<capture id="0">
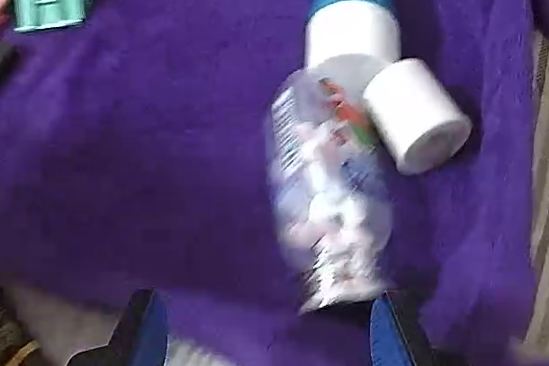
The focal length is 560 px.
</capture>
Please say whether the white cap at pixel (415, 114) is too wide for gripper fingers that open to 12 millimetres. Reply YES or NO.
YES

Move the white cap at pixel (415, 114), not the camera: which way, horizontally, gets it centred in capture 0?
left

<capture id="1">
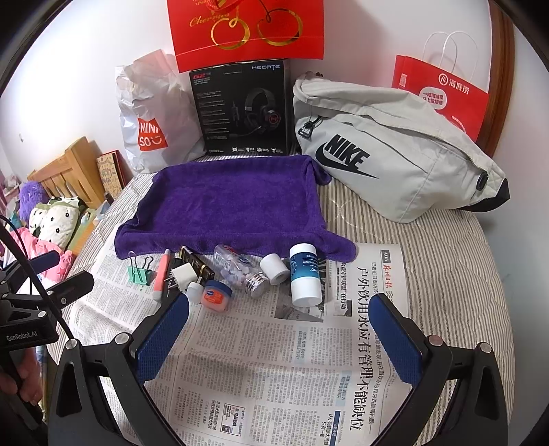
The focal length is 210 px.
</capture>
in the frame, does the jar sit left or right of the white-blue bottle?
left

